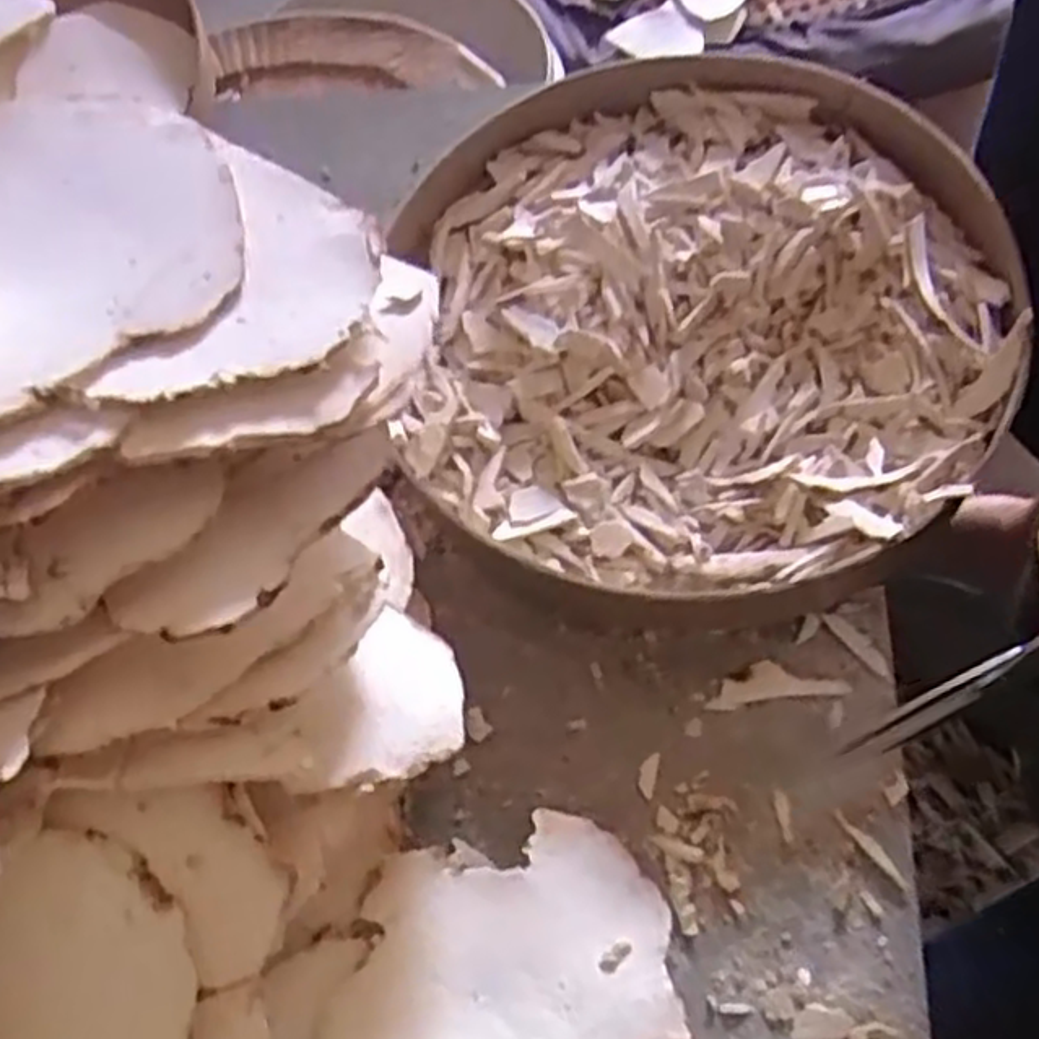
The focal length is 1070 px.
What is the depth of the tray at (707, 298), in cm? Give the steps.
Endpoints: (387, 248), (1014, 248)
Actual span ~ 30.5 cm
Span in pixels = 1014 - 387 = 627 px
Distance from the camera = focal length * actual span / span in pixels = 1070 * 30.5 / 627 = 52.0 cm
